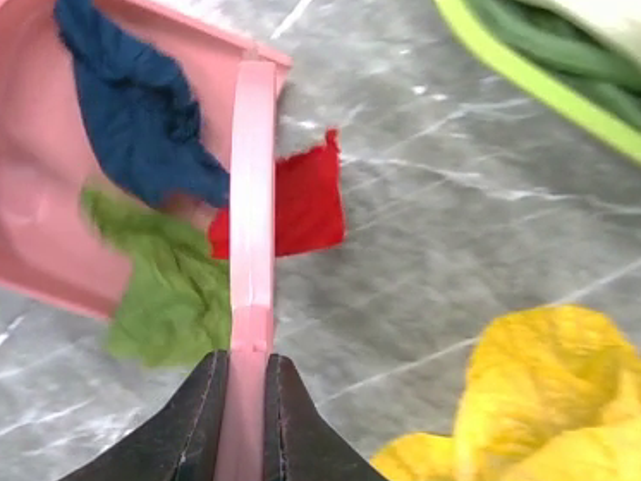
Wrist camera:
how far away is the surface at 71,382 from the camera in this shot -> about 13.4in
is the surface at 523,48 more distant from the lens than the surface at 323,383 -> nope
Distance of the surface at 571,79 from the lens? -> about 11.8in
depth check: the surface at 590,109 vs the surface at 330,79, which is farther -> the surface at 330,79
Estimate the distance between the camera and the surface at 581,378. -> about 12.4in
